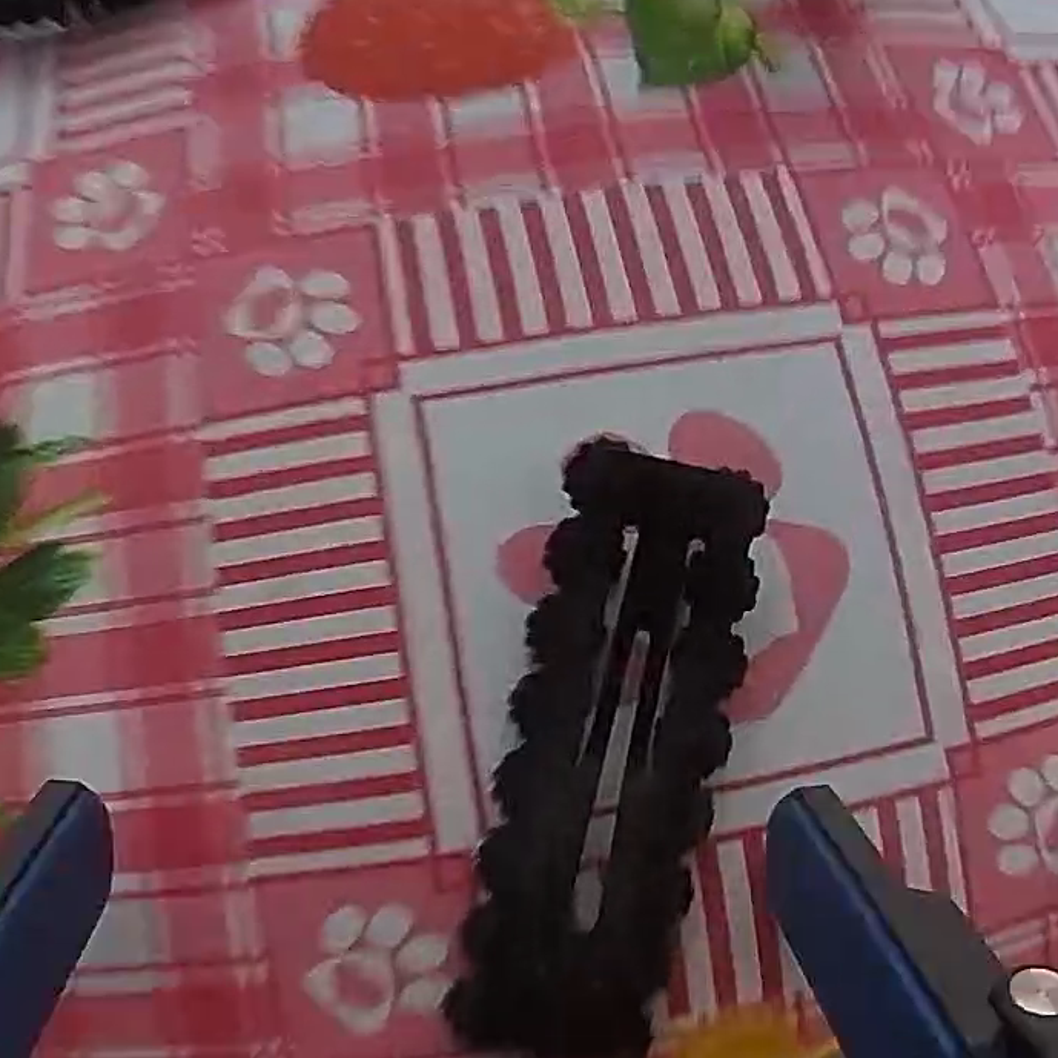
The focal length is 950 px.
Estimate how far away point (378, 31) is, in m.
0.15
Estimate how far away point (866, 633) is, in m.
0.12
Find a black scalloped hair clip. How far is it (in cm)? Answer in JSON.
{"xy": [648, 565], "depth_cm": 12.2}
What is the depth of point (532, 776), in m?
0.12
